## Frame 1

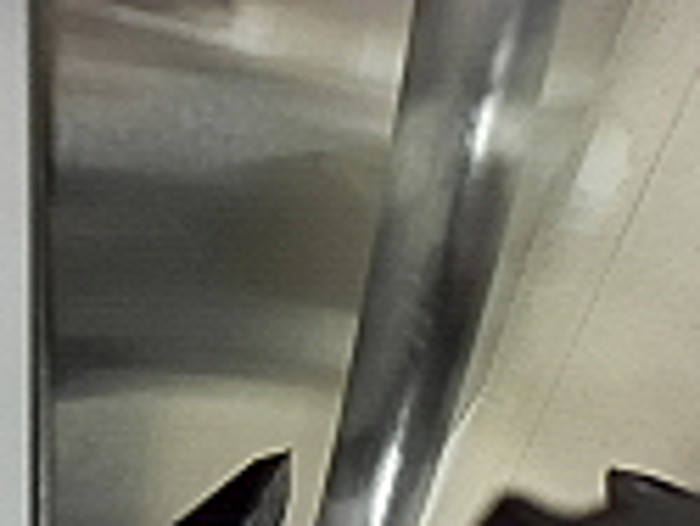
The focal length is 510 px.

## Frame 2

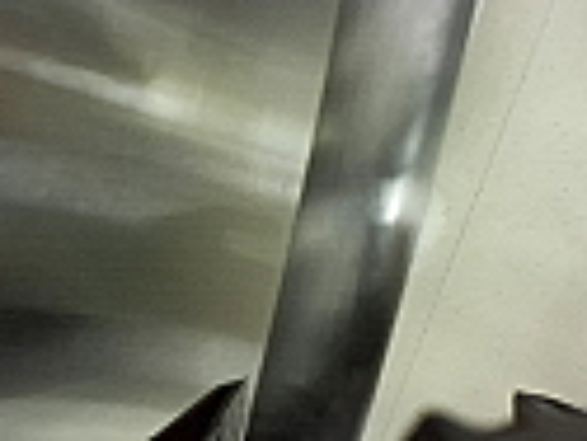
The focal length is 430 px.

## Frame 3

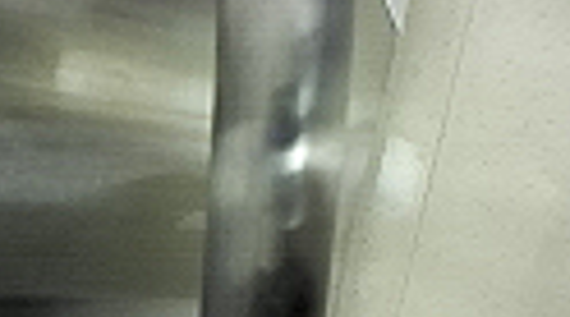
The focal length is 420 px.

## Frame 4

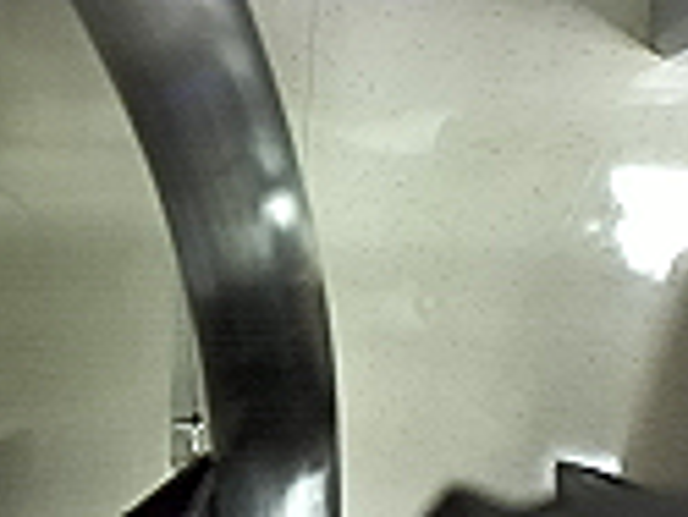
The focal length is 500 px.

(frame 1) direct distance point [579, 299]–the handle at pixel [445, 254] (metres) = 0.74
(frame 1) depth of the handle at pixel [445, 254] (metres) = 0.14
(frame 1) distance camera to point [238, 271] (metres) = 0.19
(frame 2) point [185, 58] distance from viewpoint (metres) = 0.16
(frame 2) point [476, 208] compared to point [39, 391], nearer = point [39, 391]
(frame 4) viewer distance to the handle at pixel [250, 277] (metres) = 0.10
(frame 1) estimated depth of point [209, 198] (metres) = 0.16
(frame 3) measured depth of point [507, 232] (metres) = 0.75
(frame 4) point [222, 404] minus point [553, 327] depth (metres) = -0.61
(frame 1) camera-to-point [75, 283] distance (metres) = 0.15
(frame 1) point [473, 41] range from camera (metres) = 0.13
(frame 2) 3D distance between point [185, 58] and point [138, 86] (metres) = 0.02
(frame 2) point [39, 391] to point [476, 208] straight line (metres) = 0.77
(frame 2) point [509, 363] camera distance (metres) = 0.82
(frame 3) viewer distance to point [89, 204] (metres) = 0.19
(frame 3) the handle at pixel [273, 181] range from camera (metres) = 0.08
